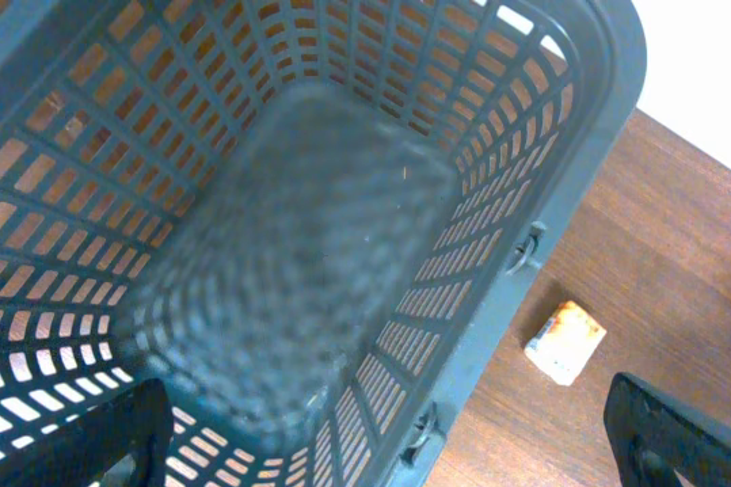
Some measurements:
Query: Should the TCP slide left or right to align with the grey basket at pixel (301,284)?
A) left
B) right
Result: A)
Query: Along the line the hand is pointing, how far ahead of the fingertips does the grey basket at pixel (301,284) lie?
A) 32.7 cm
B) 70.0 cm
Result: A)
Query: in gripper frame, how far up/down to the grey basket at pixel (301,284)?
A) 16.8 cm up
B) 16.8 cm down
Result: B)
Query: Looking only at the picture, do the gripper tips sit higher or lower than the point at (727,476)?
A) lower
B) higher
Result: B)
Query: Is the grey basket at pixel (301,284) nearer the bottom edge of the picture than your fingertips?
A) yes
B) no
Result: B)
